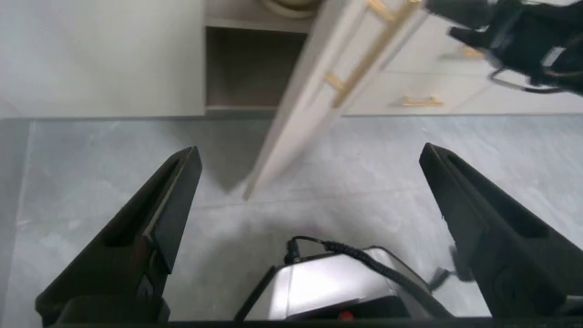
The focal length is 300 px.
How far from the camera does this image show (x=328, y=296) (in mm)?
586

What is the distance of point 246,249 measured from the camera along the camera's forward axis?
0.81 meters

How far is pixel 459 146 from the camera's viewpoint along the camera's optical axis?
3.740ft

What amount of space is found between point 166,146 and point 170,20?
43.2cm

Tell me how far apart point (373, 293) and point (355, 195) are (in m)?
0.38

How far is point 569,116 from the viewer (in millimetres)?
1381

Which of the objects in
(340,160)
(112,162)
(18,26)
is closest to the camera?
(18,26)

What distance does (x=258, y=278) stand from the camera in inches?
31.01

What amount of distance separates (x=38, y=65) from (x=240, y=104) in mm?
422

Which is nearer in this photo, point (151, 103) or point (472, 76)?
point (151, 103)

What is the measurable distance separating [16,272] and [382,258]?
0.82m

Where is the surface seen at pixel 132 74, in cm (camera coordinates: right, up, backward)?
(-31.1, 18.8, -58.4)

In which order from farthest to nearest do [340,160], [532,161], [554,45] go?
1. [532,161]
2. [340,160]
3. [554,45]

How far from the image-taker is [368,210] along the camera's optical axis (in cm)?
93.6

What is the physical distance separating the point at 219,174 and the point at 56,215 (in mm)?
407

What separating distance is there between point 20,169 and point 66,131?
0.14 m

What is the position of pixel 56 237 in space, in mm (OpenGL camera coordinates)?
(-557, -164, -699)

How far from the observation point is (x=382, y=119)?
1.06m

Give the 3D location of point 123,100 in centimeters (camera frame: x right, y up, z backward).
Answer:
(-37.2, 15.3, -66.1)

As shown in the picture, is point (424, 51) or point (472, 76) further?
point (472, 76)

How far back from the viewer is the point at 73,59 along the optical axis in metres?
0.52

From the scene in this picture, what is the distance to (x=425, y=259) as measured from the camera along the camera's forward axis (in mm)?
928

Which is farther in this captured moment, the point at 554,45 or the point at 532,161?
the point at 532,161
